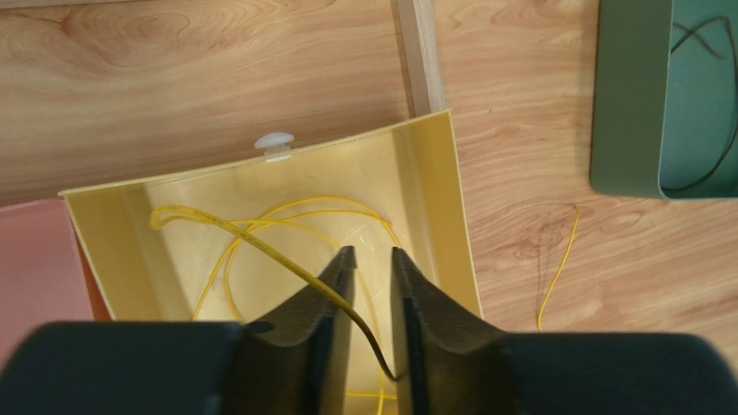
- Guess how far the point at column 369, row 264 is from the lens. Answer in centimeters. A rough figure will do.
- It's roughly 26 centimeters from the lens.
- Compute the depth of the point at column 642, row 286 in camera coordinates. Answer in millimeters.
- Roughly 330 millimeters from the viewpoint.
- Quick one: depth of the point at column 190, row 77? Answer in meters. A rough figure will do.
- Roughly 0.22 meters from the viewpoint.
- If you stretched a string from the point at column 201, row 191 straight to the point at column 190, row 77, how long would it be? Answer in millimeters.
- That's roughly 67 millimeters.
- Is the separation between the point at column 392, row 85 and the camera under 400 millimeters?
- Yes
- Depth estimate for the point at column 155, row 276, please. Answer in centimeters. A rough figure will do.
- The point at column 155, row 276 sits about 22 centimeters away.
